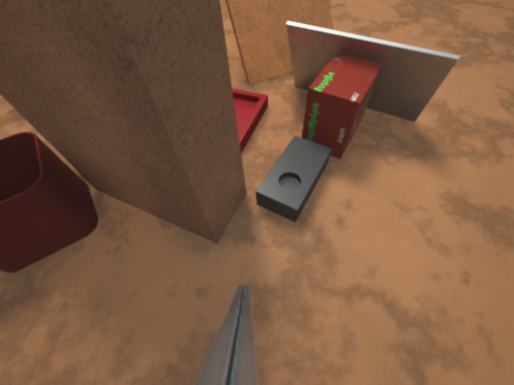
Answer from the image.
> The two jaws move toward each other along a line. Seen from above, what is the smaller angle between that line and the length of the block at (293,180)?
62 degrees
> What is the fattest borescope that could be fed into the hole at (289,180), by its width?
22 mm
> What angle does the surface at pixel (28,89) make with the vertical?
0 degrees
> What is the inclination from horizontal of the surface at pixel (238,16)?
59 degrees
